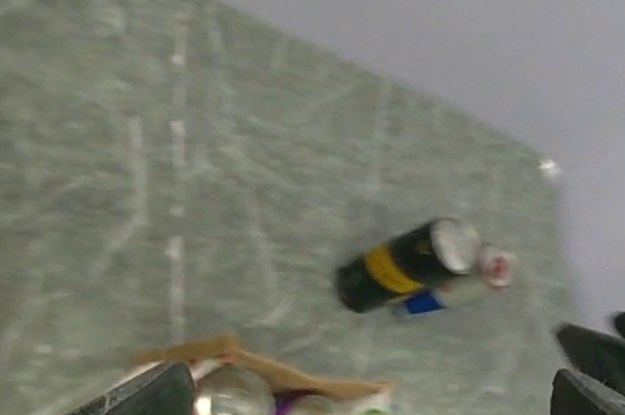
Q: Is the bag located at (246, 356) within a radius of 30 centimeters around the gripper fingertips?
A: Yes
